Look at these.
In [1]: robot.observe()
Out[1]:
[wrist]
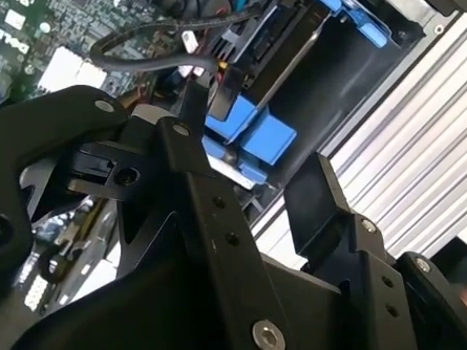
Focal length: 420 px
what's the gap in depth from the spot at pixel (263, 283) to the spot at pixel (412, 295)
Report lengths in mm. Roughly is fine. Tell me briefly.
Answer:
By about 33 millimeters.
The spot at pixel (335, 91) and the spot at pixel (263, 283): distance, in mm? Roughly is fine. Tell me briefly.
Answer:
Roughly 212 millimeters.
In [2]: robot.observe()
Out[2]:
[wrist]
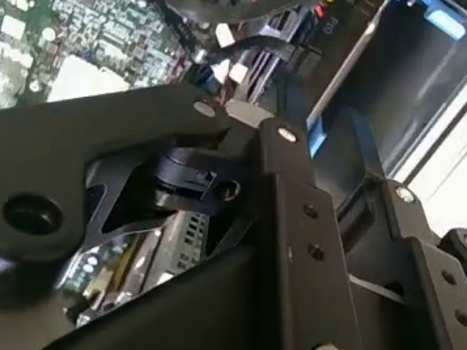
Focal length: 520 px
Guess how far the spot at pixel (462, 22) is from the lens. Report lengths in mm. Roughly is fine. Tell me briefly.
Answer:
Depth: 188 millimeters.
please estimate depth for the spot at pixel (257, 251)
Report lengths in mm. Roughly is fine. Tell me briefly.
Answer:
It's about 90 millimeters away.
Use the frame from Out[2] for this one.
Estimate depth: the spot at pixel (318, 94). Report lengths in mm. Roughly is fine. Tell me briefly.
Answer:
It's about 221 millimeters away.
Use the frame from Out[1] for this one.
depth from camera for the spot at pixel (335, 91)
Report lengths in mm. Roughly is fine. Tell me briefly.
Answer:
Around 266 millimeters.
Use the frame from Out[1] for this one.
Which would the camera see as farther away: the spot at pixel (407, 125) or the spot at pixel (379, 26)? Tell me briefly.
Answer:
Farther: the spot at pixel (407, 125)
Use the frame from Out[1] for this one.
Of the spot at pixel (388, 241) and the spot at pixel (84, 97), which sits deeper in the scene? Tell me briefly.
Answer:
The spot at pixel (388, 241) is further away.
